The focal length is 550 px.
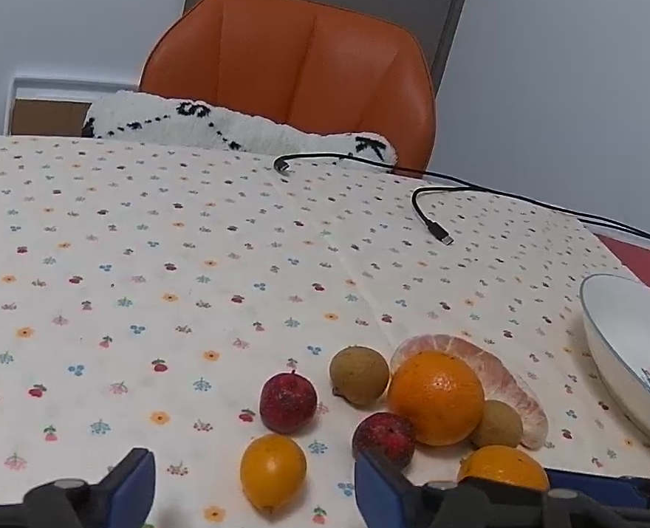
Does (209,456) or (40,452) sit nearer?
(40,452)

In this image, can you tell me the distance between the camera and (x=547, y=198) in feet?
4.42

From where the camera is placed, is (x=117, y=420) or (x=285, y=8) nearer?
(x=117, y=420)

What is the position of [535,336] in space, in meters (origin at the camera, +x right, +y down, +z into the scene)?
(0.148, 0.047, 0.361)

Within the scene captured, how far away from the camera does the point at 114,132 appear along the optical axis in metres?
0.75

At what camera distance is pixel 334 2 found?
1.61m

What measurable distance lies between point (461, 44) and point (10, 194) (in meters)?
1.69

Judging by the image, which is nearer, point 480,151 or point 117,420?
point 117,420

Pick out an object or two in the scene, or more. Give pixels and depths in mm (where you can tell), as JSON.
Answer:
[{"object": "white bowl", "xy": [626, 346]}, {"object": "small yellow-orange fruit", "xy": [273, 473], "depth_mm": 179}]

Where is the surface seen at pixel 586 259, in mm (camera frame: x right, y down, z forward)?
(284, -11, 550)

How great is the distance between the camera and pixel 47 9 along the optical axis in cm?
135.4

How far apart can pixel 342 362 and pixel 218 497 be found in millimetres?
88

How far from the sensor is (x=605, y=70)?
3.811ft

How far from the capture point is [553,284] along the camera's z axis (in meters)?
0.45

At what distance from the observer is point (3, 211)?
0.32 m

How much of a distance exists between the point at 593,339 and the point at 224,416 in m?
0.23

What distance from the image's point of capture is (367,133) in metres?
0.85

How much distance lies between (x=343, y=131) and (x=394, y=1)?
40.04 inches
